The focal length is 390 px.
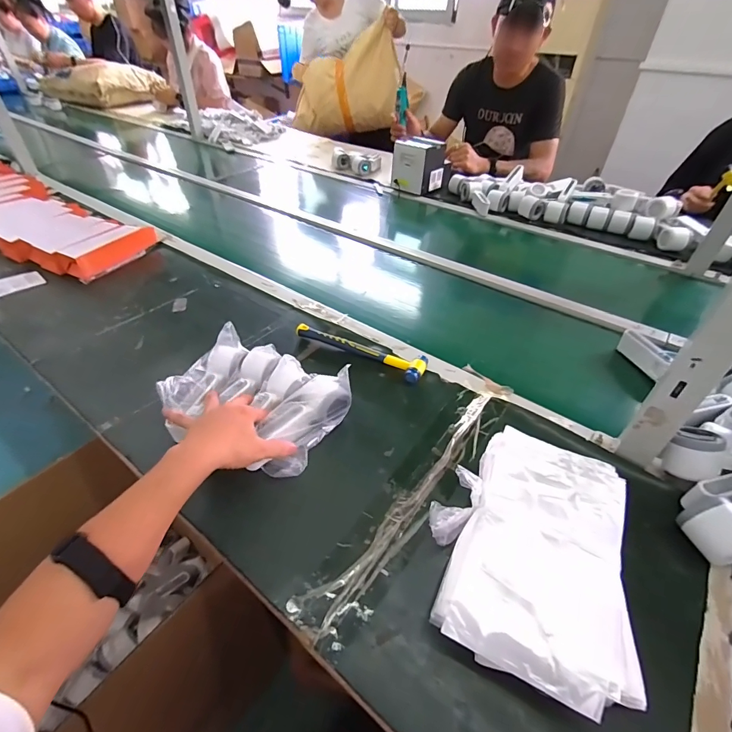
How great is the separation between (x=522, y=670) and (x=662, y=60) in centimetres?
241.8

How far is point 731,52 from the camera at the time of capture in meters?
1.486

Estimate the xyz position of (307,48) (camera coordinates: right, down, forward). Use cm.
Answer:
(-31.1, -170.4, 209.0)

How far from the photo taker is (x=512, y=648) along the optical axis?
1.110 ft

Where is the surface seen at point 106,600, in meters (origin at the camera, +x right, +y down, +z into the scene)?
(-0.222, 0.201, 0.333)

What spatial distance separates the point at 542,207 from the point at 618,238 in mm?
220

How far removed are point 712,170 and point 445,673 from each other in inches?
66.00

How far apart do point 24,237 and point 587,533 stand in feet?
3.924

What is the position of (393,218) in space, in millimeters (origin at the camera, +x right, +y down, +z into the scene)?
(99, -527, 1387)

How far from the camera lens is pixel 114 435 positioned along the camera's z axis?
0.567 m

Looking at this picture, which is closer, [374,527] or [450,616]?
[450,616]

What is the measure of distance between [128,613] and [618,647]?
90.7 cm

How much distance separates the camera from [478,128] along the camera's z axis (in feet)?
5.003

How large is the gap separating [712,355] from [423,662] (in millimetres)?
417

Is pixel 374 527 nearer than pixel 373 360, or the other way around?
pixel 374 527

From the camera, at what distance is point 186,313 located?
78.8 cm

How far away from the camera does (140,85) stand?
216.8 cm

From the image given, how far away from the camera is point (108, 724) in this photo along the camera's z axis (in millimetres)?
487

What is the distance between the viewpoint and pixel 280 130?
1838 millimetres

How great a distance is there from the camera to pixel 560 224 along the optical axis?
1122mm

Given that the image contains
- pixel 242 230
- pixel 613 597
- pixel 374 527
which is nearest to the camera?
pixel 613 597

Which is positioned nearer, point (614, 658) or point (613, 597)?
point (614, 658)

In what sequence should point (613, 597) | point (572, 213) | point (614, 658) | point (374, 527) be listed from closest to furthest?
point (614, 658) < point (613, 597) < point (374, 527) < point (572, 213)
